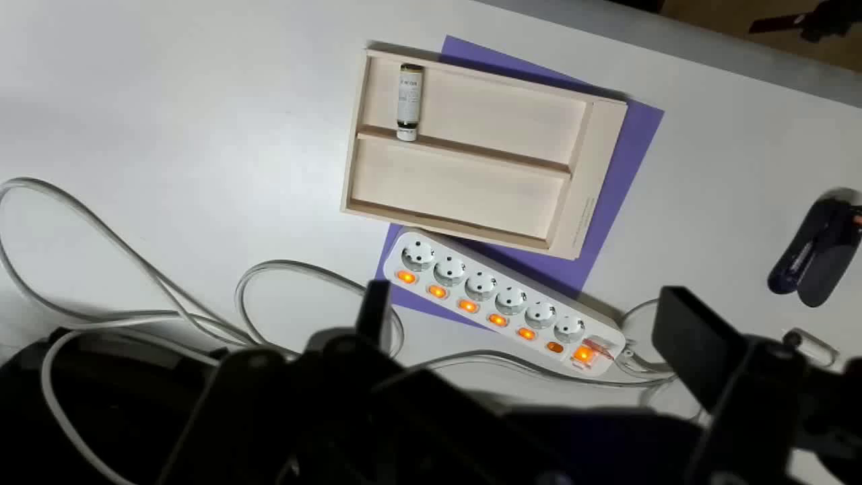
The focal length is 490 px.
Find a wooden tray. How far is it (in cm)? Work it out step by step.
Position in the image: (495, 180)
Edges: (351, 128), (602, 182)
Apparent span = √((602 − 351)² + (182 − 128)²) = 257 px
Physical span ≈ 28.5 cm
Depth = focal length × physical span / apparent span = 490 × 28.5 / 257 = 54.3 cm
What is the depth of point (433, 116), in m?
0.537
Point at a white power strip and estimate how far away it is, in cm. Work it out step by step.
Position in the image: (432, 267)
Edges: (392, 246), (616, 356)
Apparent span = √((616 − 392)² + (356 − 246)²) = 250 px
Physical span ≈ 31.3 cm
Depth = focal length × physical span / apparent span = 490 × 31.3 / 250 = 61.3 cm
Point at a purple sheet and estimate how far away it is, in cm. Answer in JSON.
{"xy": [561, 273], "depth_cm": 62.5}
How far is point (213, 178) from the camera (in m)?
0.579
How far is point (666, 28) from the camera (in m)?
0.520
